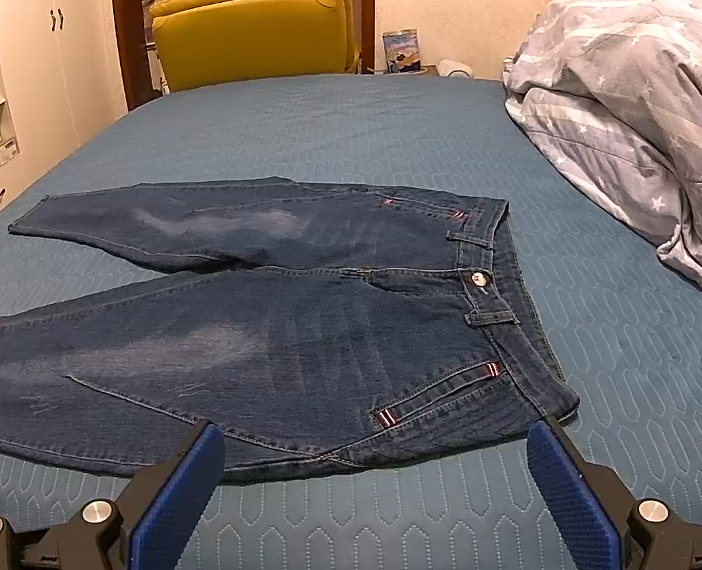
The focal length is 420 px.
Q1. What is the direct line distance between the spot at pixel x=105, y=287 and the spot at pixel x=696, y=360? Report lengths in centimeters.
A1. 77.2 cm.

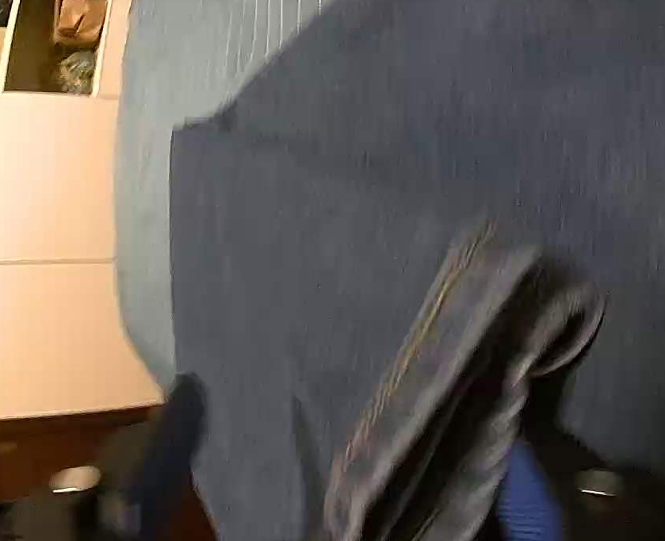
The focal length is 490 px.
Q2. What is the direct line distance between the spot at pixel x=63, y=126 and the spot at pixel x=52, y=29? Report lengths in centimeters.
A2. 33.4 cm.

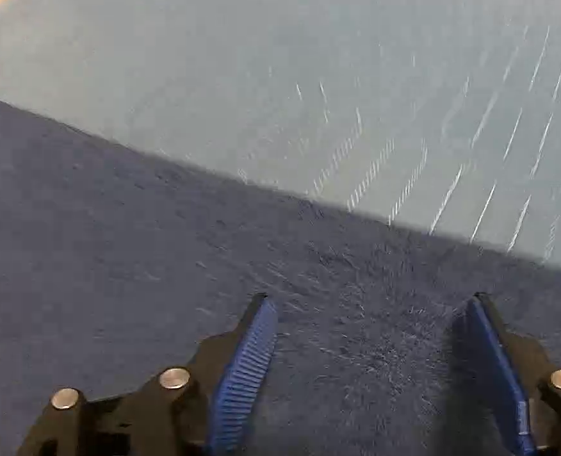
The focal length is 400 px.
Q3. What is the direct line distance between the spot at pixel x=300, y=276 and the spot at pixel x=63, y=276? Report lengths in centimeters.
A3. 11.2 cm.

